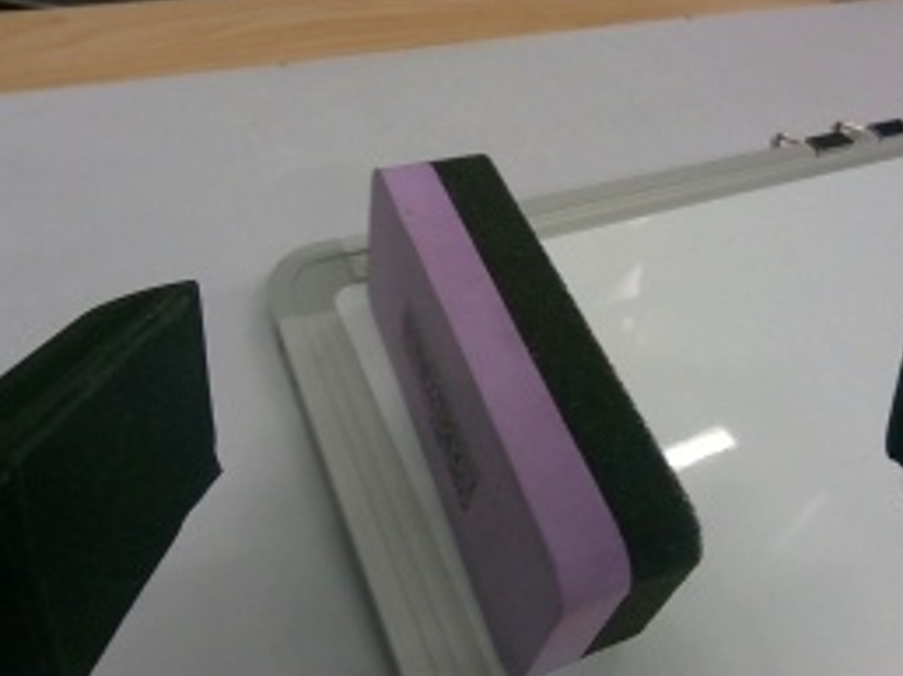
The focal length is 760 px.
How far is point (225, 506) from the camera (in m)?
0.180
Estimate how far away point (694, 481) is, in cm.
19.1
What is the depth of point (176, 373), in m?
0.083
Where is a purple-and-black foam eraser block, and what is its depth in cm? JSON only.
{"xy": [568, 509], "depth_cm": 12.5}
